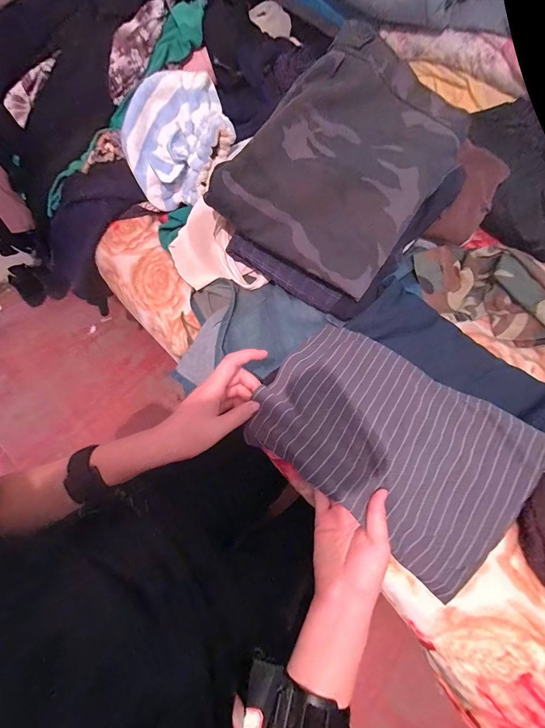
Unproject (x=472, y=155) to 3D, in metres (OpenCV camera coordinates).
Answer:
(0.343, -0.357, 0.566)

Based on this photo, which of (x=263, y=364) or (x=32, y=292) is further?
(x=32, y=292)

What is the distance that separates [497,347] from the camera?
551 mm

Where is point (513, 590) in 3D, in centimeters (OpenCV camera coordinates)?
(28.2, 26.5, 38.6)

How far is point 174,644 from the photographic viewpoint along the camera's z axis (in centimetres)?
33.4

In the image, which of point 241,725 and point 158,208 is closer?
point 241,725

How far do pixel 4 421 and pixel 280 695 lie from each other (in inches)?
53.04

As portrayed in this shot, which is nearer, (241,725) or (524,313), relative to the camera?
(241,725)

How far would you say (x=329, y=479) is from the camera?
352 mm

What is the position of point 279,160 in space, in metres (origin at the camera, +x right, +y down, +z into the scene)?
(0.010, -0.283, 0.458)

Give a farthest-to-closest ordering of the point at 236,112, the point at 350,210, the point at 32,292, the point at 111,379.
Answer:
the point at 32,292 → the point at 111,379 → the point at 236,112 → the point at 350,210

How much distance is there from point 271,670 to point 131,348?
1.184m

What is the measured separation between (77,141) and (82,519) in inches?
30.18

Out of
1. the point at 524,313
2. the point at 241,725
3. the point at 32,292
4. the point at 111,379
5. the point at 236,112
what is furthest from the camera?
the point at 32,292

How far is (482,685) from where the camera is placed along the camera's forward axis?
40.1cm

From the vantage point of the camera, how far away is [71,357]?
1300 millimetres

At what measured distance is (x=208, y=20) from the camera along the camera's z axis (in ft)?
2.095

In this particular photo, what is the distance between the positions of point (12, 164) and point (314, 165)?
70.2 cm

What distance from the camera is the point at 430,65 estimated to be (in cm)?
79.3

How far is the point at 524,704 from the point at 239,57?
1076mm

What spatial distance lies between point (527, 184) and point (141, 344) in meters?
1.231

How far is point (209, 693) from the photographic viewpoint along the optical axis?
1.033ft

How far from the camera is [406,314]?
1.756 feet
